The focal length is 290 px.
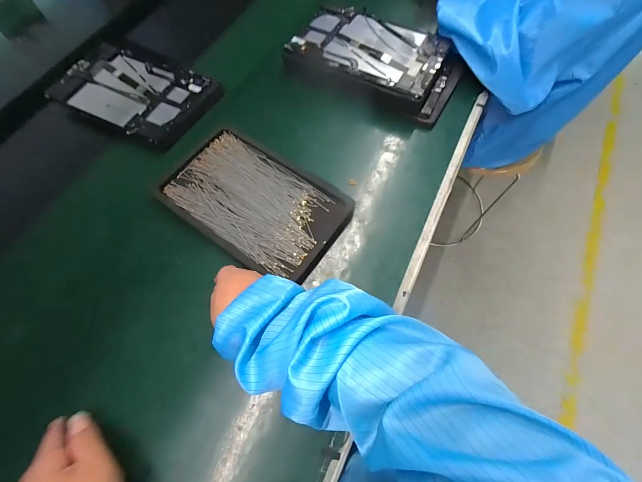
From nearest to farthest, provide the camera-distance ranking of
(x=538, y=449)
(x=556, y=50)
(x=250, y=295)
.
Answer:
(x=538, y=449), (x=250, y=295), (x=556, y=50)

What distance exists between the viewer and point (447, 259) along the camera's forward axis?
3.670ft

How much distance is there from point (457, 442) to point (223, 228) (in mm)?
328

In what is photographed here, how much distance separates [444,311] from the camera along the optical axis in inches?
42.35

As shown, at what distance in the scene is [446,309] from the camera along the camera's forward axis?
1079 mm

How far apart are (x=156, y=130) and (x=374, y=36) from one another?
38.1 cm

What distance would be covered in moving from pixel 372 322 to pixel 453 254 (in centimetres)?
101.6

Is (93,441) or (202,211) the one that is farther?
(202,211)

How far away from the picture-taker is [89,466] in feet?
0.879

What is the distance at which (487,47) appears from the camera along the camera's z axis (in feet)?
1.440

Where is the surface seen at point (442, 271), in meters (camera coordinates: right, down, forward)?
(0.457, 0.115, 1.112)

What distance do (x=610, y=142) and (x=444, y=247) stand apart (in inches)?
37.28

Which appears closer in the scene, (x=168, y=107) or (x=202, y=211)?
(x=202, y=211)

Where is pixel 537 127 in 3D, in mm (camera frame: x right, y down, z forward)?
(434, -226, 590)

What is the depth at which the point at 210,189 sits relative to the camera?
41.0cm

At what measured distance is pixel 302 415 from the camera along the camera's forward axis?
20.3 cm

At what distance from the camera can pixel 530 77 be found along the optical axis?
1.515 ft

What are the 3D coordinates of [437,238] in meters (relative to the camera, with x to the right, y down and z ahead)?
(0.447, -0.011, 1.132)

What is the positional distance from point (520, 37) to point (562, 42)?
0.066 m

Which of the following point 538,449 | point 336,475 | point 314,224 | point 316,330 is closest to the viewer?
point 538,449

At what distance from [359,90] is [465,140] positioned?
0.183 meters

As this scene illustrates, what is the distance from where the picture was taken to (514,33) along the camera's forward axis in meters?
0.422

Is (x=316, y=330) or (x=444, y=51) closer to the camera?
(x=316, y=330)
